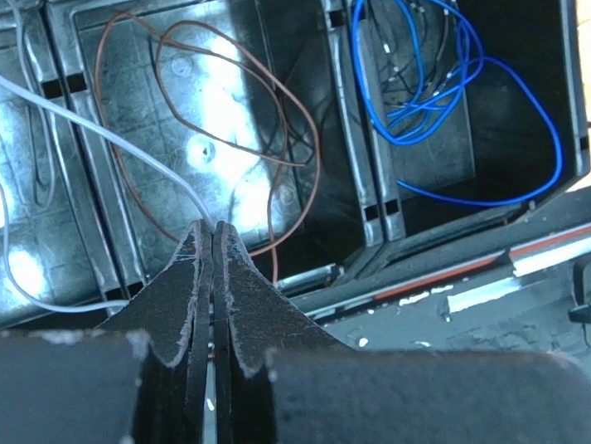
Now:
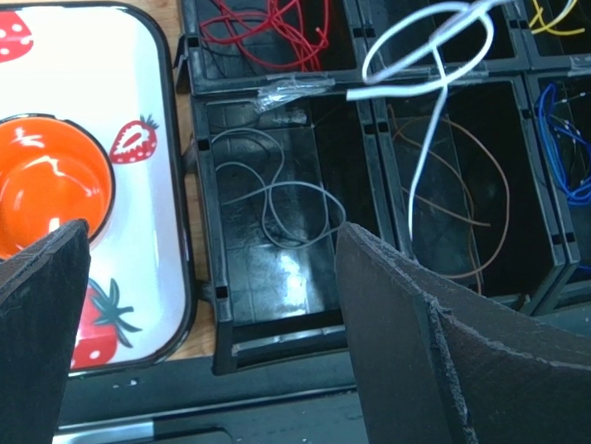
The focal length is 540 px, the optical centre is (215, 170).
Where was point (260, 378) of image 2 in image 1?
hidden
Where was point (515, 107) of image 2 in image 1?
[320, 7]
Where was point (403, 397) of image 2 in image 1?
on the gripper
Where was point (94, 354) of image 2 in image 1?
out of view
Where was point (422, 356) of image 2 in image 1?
on the gripper
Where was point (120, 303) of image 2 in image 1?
out of view
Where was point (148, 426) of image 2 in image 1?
out of view
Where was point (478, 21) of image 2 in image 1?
out of view
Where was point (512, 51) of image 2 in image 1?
out of view
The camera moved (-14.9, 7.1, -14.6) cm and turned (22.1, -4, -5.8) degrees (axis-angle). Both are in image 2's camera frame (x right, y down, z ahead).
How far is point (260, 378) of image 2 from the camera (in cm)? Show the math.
Same point in image 1: hidden, so can't triangulate
Depth ≈ 39.3 cm
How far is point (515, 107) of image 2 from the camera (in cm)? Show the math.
Same point in image 1: (320, 7)
Lens distortion: small
Corrected for the turn = (320, 7) rotated by (-22.1, 4, 5.8) degrees = (361, 232)
Shift in x = 361 - 515 = -154 px
Pixels from centre = 361 - 215 = 146 px
Depth = (focal length * move right - pixels from centre * move ahead) / shift = (540 * (-14.9) - 146 * (-14.6)) / (-154) = (-8046 - (-2131.6)) / (-154) = -5914.4 / (-154) = 38.4 cm
